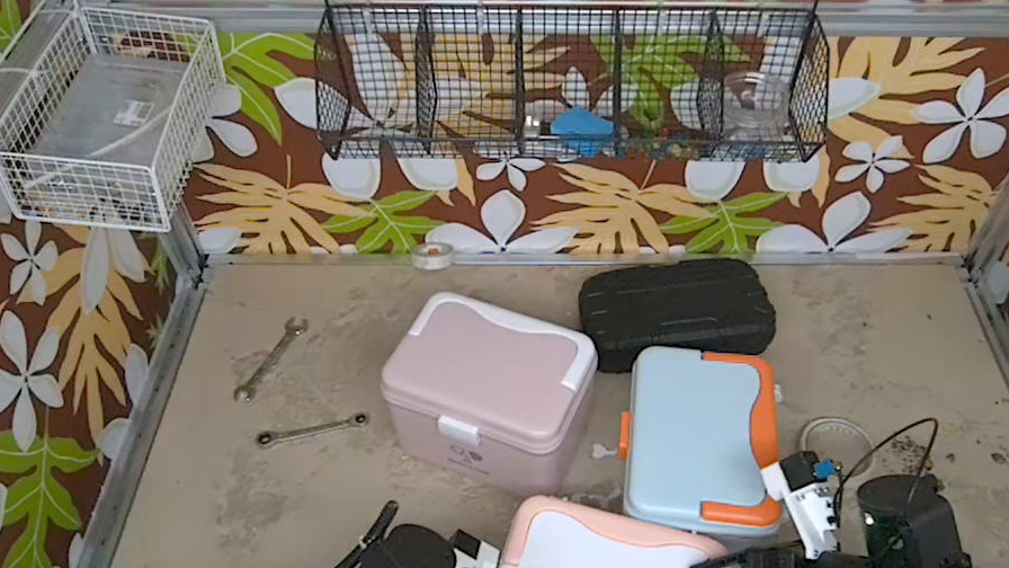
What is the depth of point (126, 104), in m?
0.884
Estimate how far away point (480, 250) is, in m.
1.273
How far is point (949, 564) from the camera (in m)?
0.628
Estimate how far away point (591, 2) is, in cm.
94.0
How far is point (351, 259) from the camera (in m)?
1.259
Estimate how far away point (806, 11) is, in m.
0.932
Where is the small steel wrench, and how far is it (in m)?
(265, 441), 1.032 m
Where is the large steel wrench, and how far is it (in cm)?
(242, 392), 108.5 cm
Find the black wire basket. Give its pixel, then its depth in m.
(737, 67), 0.989 m
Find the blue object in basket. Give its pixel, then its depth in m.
(585, 132), 0.960 m
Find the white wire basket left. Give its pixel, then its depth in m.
(100, 117), 0.872 m
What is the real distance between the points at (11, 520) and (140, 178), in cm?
38.4
